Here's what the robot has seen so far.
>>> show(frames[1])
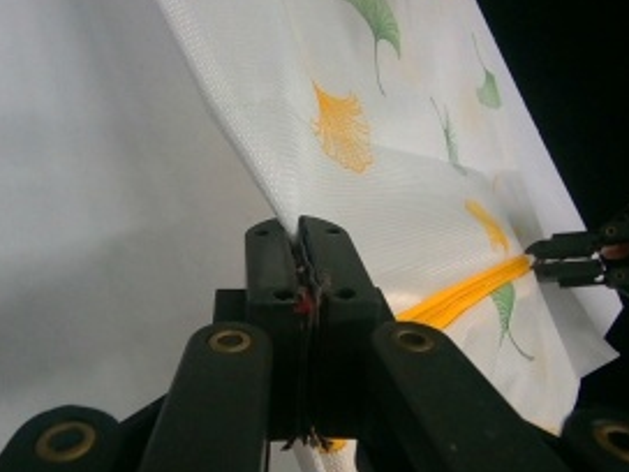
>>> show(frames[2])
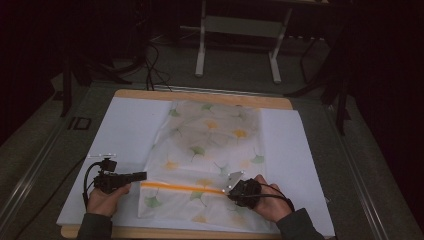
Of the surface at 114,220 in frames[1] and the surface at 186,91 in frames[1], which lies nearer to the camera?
the surface at 114,220 in frames[1]

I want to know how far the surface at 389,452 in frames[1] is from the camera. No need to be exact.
3 inches

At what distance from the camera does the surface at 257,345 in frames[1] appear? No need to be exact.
3 inches

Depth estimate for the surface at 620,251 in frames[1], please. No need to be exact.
14 inches

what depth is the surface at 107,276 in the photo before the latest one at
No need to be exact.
5 inches

